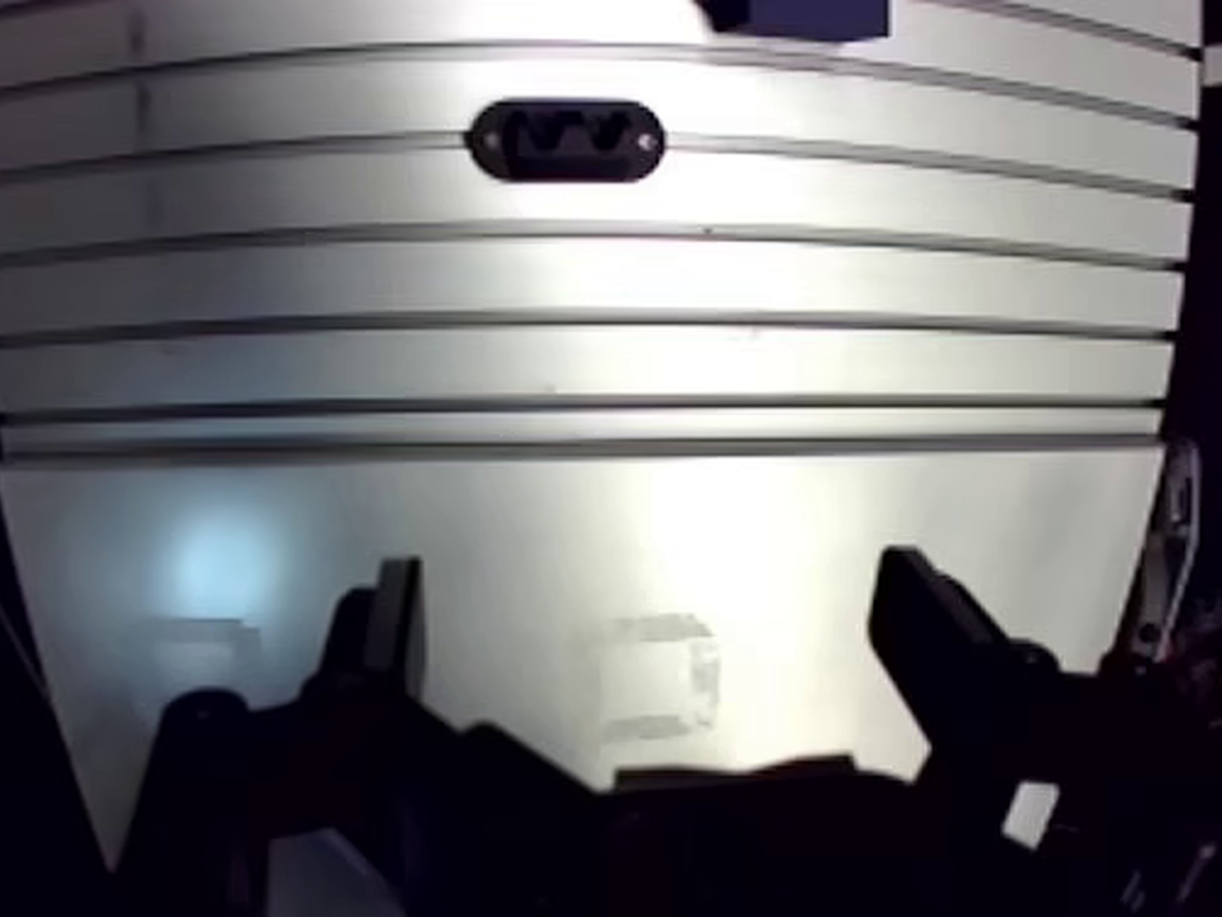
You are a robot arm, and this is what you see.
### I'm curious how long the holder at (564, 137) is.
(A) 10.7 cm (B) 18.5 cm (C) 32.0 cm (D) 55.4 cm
A

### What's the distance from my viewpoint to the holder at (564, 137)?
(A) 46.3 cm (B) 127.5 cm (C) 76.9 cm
A

